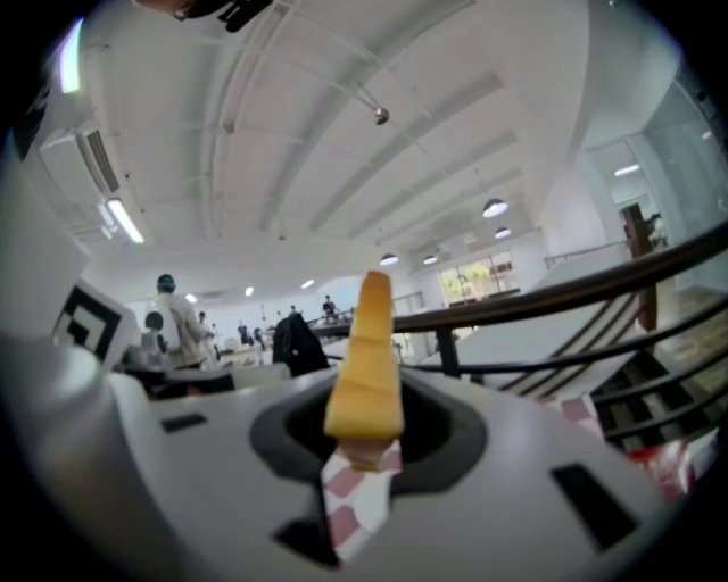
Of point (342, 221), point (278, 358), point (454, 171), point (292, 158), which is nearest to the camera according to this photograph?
point (278, 358)

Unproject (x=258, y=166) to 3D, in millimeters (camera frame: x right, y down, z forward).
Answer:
(-1768, -1938, 2139)

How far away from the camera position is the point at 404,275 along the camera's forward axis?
626.4 centimetres

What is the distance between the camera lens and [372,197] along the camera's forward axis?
13.167 ft

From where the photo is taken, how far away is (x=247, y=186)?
7.981 ft

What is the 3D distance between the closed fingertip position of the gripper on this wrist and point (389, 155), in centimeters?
363.9

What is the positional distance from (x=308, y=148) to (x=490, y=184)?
447.7 centimetres

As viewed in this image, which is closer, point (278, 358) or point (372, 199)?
point (278, 358)

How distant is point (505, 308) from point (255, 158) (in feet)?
10.87

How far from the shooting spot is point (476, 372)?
0.49 metres

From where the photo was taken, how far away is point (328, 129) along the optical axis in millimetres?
1763

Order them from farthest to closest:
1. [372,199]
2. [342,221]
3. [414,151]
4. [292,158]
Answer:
[342,221], [372,199], [414,151], [292,158]

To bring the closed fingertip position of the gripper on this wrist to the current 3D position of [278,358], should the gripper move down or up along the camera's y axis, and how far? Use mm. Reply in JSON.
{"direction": "down", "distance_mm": 414}

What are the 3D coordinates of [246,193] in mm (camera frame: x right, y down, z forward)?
(-2294, -1741, 2574)

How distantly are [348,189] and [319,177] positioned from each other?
767 millimetres

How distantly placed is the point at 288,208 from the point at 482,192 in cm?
502.0

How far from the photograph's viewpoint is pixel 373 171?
3.03 meters

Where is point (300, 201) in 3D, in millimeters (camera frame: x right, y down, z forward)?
(-1531, -1923, 3501)

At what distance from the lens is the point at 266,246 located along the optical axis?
4.15 metres

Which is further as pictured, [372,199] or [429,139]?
[372,199]

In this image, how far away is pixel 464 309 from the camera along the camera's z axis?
0.49 meters

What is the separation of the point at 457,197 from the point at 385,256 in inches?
108.23

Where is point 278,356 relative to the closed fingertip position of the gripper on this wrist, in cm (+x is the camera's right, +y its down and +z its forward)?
(-57.3, 40.1, 87.1)

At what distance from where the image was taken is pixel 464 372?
0.52 meters

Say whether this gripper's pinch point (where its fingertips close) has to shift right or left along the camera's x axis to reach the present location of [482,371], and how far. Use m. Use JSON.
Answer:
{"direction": "right", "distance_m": 0.389}

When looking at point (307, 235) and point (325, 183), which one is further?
point (307, 235)

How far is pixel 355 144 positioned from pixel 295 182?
125.3cm
